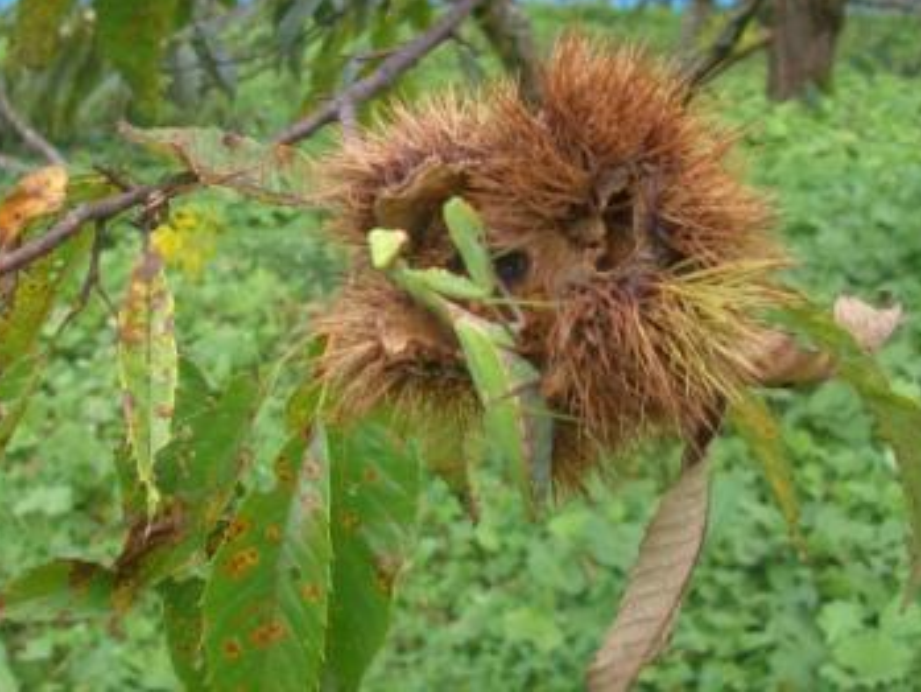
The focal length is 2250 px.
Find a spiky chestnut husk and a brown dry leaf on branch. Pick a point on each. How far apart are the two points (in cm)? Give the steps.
Spiky chestnut husk: at (563, 249), depth ≈ 52.1 cm
Brown dry leaf on branch: at (27, 204), depth ≈ 52.0 cm
Offset in the image plane ≈ 12.5 cm
Depth offset = 52.1 - 52.0 = 0.1 cm
Total distance = √(offset in the image plane² + depth offset²) = √(12.5² + 0.1²) = 12.5 cm
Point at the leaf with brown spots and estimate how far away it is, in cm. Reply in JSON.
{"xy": [893, 429], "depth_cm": 50.0}
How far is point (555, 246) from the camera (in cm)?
52.1
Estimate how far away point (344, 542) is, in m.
0.547
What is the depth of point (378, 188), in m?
0.540
